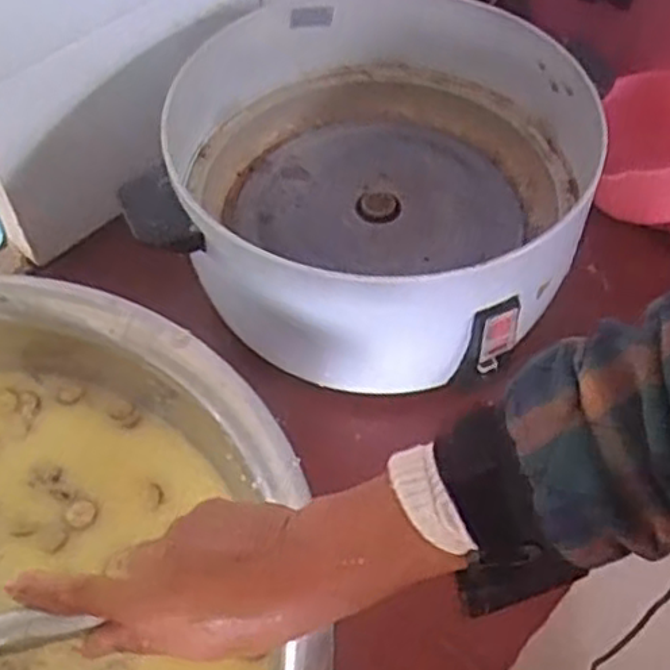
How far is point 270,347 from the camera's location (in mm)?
823

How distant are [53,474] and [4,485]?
0.038m

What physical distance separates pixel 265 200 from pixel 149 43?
215 millimetres

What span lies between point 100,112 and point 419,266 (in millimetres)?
384

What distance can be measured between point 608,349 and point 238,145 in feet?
2.312

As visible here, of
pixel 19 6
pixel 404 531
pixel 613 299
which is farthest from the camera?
pixel 613 299

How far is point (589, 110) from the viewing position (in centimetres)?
81.5

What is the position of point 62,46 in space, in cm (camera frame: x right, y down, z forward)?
(-27.1, -28.7, 82.8)

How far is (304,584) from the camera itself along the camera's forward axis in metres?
0.415

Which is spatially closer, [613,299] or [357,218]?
[357,218]

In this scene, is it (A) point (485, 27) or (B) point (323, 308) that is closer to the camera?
(B) point (323, 308)

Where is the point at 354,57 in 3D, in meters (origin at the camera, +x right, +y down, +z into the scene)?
(0.023, -0.321, 0.957)

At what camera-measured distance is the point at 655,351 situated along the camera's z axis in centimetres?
34.9

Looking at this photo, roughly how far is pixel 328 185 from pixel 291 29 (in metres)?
0.188

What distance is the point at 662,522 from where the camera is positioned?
1.184ft

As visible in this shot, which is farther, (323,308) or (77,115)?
(77,115)

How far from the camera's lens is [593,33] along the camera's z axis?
968 millimetres

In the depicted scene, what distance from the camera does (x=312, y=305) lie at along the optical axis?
70.4 centimetres

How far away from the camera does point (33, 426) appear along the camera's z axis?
72.6 centimetres

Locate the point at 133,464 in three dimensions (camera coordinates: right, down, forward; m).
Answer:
(-0.167, 0.106, 0.706)

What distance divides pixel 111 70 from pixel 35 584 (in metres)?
0.611

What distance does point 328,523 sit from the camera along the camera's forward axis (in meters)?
0.426

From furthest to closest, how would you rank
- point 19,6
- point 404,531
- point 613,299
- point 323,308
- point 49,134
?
1. point 613,299
2. point 49,134
3. point 19,6
4. point 323,308
5. point 404,531
